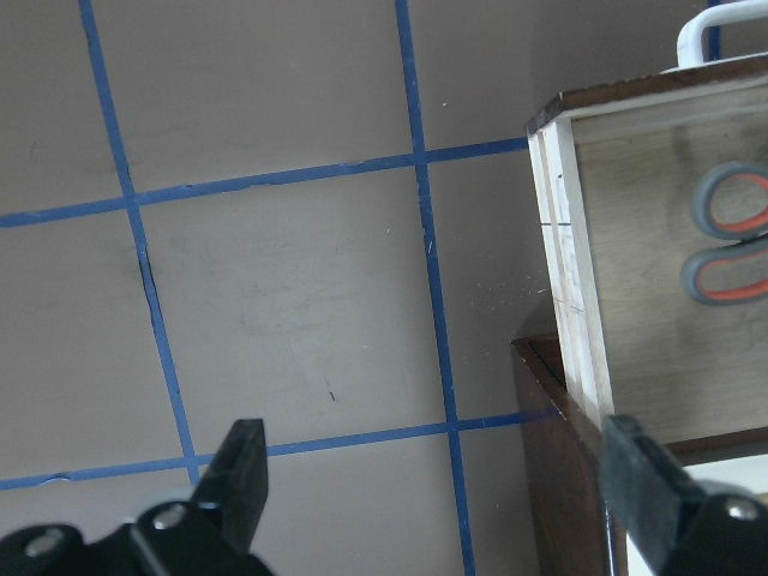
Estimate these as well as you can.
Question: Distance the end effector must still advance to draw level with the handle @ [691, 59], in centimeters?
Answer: Around 17.4 centimeters forward.

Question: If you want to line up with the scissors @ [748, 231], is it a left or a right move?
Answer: Right for the scissors @ [748, 231].

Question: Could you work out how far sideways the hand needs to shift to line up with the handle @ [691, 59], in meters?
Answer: From here, 0.145 meters to the right.

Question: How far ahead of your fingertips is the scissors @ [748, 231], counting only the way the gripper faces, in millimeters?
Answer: Around 194 millimeters forward.

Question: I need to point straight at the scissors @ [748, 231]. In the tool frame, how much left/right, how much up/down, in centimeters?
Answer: Move 19.9 centimeters to the right and 3.4 centimeters up.

